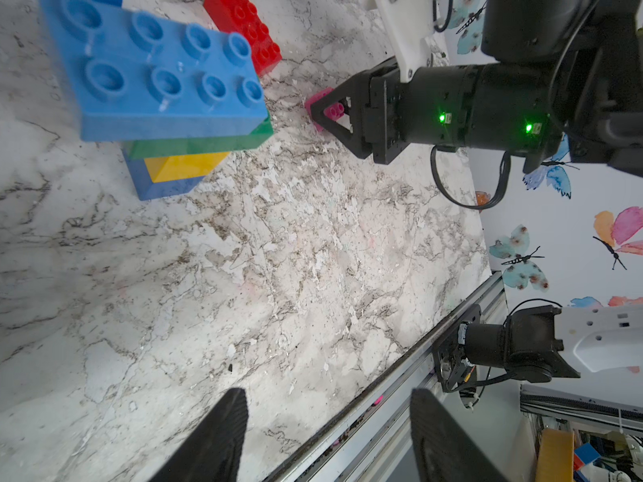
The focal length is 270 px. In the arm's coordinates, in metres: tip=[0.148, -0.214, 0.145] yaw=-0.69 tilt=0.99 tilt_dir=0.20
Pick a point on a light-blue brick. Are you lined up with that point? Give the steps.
Light-blue brick: pixel (155, 77)
Spot straight below the gripper: (194, 357)
Error right in the picture: about -0.062 m
Error up in the picture: about 0.095 m
Picture right, in the arm's axes = (cos(yaw), sin(yaw)) = (cos(-0.69), sin(-0.69)) = (0.771, -0.637)
Picture up, in the arm's axes = (-sin(yaw), cos(yaw)) = (0.637, 0.771)
Move = error right * picture right + error up * picture up = -0.062 * (0.771, -0.637) + 0.095 * (0.637, 0.771) = (0.013, 0.113) m
New position = tip + move = (0.148, -0.214) + (0.013, 0.113) = (0.161, -0.101) m
Distance to move = sqrt(0.013^2 + 0.113^2) = 0.114 m
Lined up (within 0.02 m)? 0.114 >= 0.02, so no
